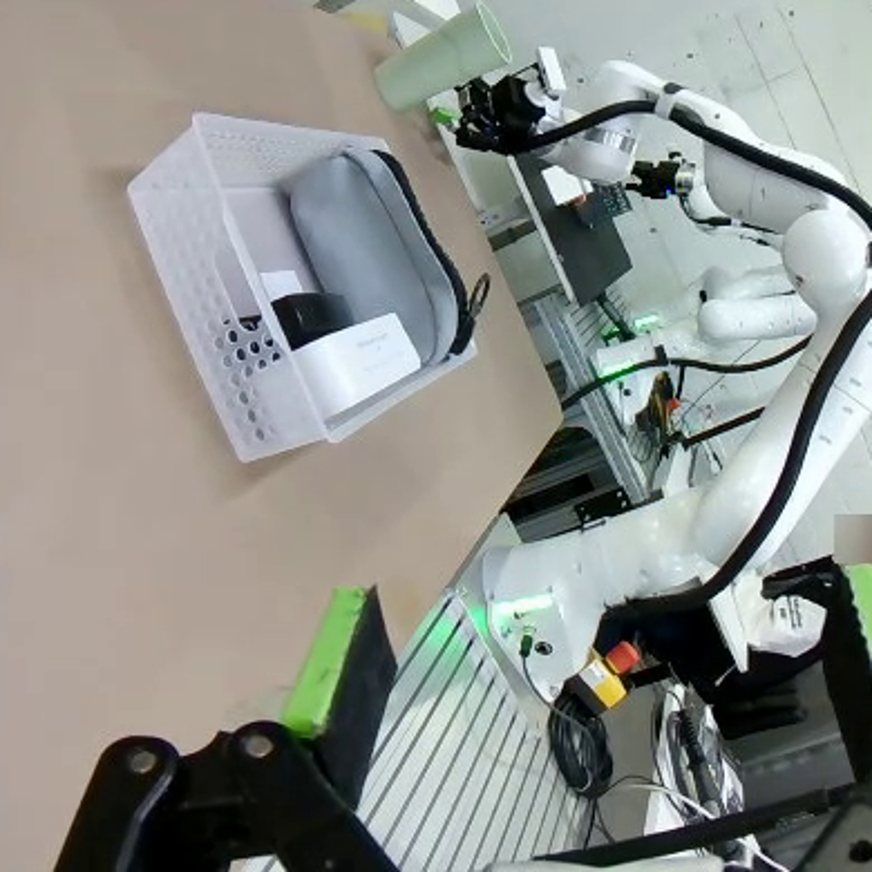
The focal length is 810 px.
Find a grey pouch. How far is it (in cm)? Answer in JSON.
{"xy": [374, 251], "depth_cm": 64.1}
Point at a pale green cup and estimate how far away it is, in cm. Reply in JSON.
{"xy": [468, 45], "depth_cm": 95.6}
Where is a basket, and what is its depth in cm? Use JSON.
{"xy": [211, 202], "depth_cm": 44.0}
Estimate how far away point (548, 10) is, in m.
3.350
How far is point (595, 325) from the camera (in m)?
2.537
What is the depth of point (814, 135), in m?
3.199
